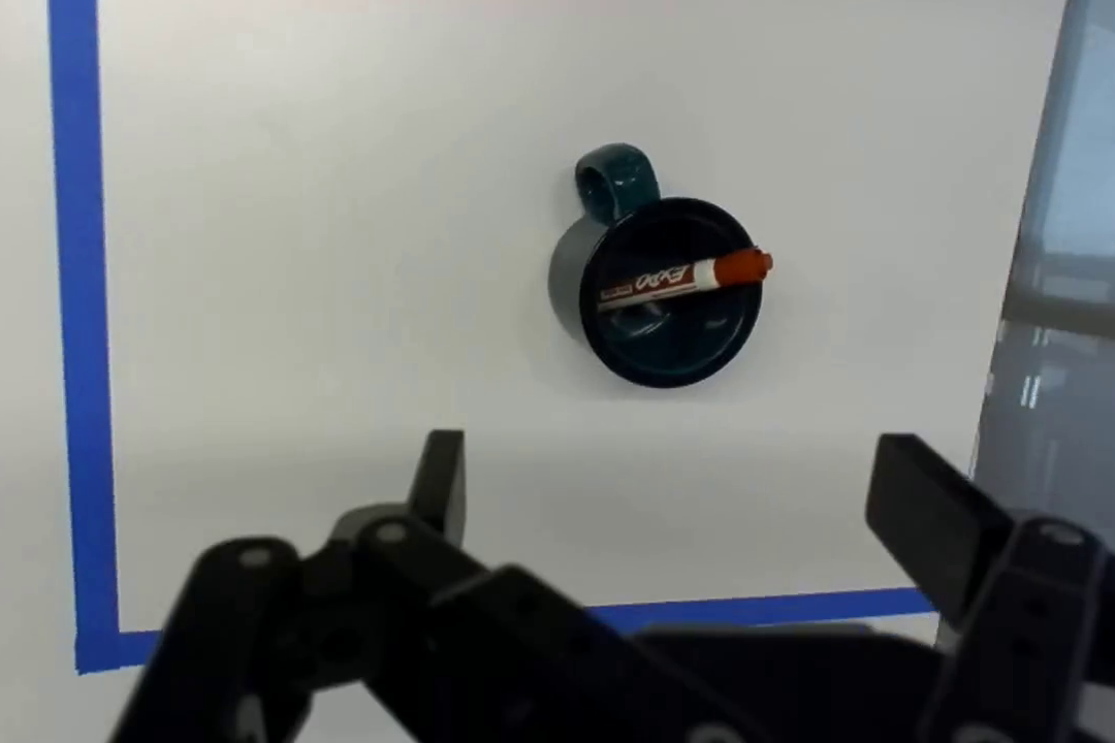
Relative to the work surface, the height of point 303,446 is 0.0 cm.
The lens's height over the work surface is 46.5 cm.
